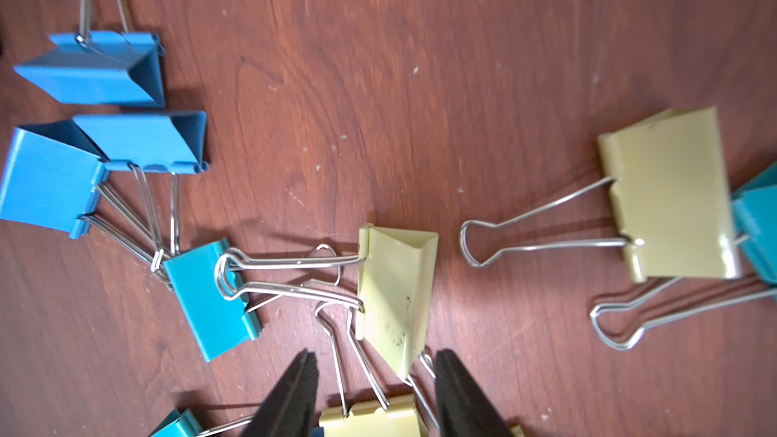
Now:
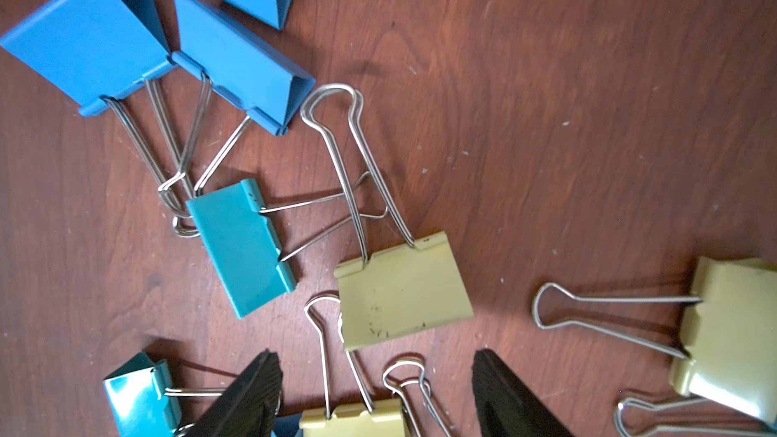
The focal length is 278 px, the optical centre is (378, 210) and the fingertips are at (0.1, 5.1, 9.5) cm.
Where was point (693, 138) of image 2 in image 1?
[540, 25]
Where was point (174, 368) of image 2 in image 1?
[200, 414]
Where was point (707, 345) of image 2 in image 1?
[638, 222]
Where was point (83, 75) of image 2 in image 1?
[54, 206]
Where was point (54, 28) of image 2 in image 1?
[20, 185]
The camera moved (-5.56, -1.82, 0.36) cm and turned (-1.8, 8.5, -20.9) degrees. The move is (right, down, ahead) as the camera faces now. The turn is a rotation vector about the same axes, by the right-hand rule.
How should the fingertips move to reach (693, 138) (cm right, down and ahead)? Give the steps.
Same point in image 1: (540, 25)
Lens distortion: small
Without the rotation = (540, 25) rotated by (1.8, -8.5, 20.9) degrees = (543, 88)
Shift in x = 543 - 693 = -150 px
Pixels from centre = 543 - 378 = 165 px
Depth = (focal length * move right - pixels from centre * move ahead) / shift = (278 * (-5.56) - 165 * 0.36) / (-150) = (-1545.68 - 59.4) / (-150) = -1605.08 / (-150) = 10.7 cm
Right of the camera: about 12.2 cm
Down from the camera: about -2.6 cm
From the fingertips = (right, down, depth) - fingertips = (12.2, -2.6, 10.7) - (0.1, 5.1, 9.5) = (12.1, -7.7, 1.2) cm
If I closed now, would that point be between the fingertips? no
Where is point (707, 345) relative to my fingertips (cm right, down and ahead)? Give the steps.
Same point in image 1: (638, 222)
Lens distortion: small
Without the rotation = (638, 222) rotated by (1.8, -8.5, 20.9) degrees = (553, 287)
Shift in x = 553 - 707 = -154 px
Pixels from centre = 553 - 378 = 175 px
Depth = (focal length * move right - pixels from centre * move ahead) / shift = (278 * (-5.56) - 175 * 0.36) / (-154) = (-1545.68 - 63) / (-154) = -1608.68 / (-154) = 10.4 cm
Right of the camera: about 12.4 cm
Down from the camera: about 4.8 cm
From the fingertips = (right, down, depth) - fingertips = (12.4, 4.8, 10.4) - (0.1, 5.1, 9.5) = (12.3, -0.3, 0.9) cm
If I closed now, would that point be between the fingertips? no
